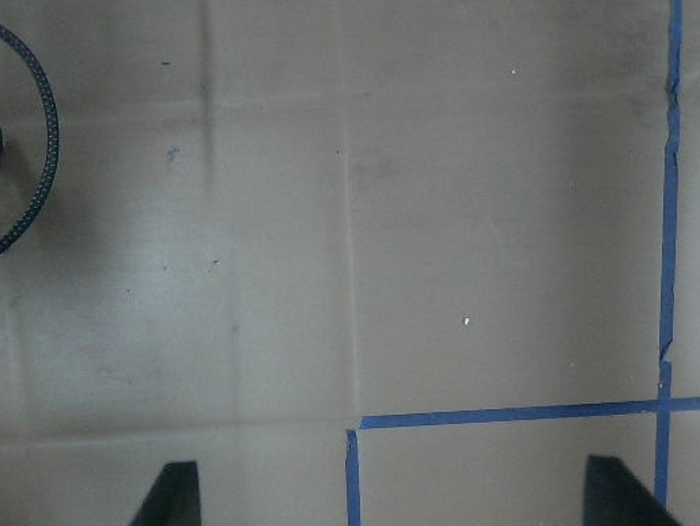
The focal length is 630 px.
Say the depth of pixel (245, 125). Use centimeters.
44.1 centimeters
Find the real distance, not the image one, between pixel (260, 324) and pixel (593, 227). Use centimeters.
25.2 centimeters
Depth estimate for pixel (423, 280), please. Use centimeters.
46.3 centimeters
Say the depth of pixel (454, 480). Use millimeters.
491 millimeters
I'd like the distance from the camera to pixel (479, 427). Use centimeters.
48.4 centimeters
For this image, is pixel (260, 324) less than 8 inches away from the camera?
no
